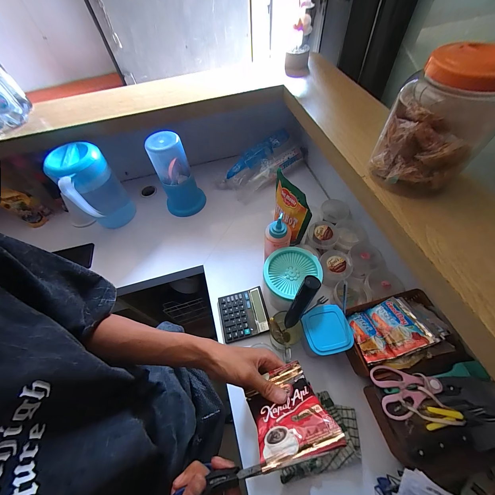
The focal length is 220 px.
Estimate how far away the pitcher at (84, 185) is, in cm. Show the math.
Opposite edges: (60, 146), (123, 225)
Physical span ≈ 33.3 cm
Span in the image = √((123 - 60)² + (225 - 146)²) = 101 px
Distance from the camera = focal length · physical span / span in the image = 220 · 33.3 / 101 = 72.5 cm
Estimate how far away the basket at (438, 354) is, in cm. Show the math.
Opposite edges: (347, 356), (472, 356)
Physical span ≈ 28.3 cm
Span in the image = 472 - 347 = 125 px
Distance from the camera = focal length · physical span / span in the image = 220 · 28.3 / 125 = 49.8 cm
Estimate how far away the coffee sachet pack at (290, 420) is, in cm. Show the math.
Opposite edges: (275, 369), (305, 460)
Physical span ≈ 11.9 cm
Span in the image = √((305 - 275)² + (460 - 369)²) = 96 px
Distance from the camera = focal length · physical span / span in the image = 220 · 11.9 / 96 = 27.3 cm
